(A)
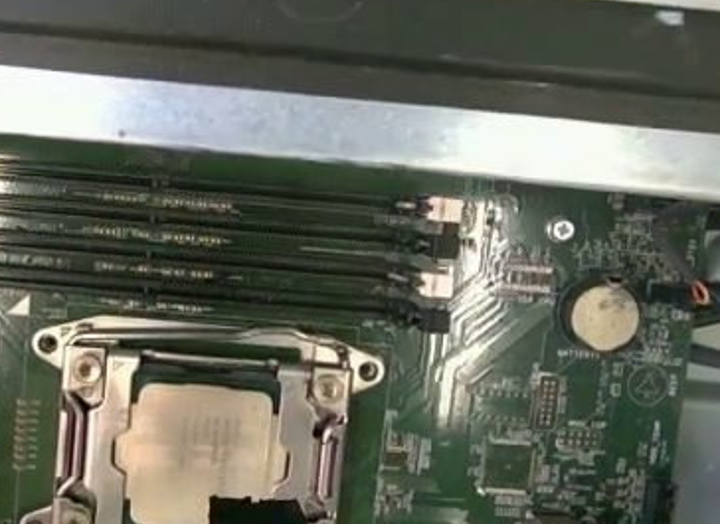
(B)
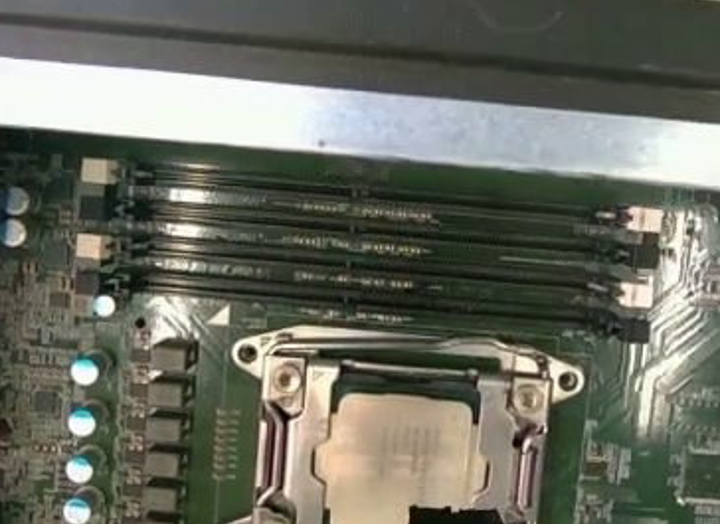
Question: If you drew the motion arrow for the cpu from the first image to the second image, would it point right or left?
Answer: Right

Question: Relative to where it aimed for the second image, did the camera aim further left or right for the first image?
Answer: Right

